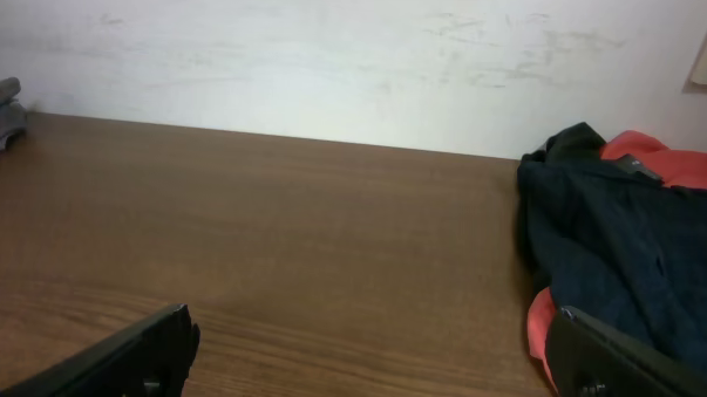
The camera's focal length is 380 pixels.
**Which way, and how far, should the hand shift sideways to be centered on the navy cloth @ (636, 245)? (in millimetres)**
Right 232 mm.

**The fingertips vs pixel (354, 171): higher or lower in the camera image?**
Lower.

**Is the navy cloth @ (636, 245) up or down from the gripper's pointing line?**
Down.

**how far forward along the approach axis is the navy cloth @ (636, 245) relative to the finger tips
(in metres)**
~0.210 m.

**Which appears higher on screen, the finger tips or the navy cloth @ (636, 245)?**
The navy cloth @ (636, 245).

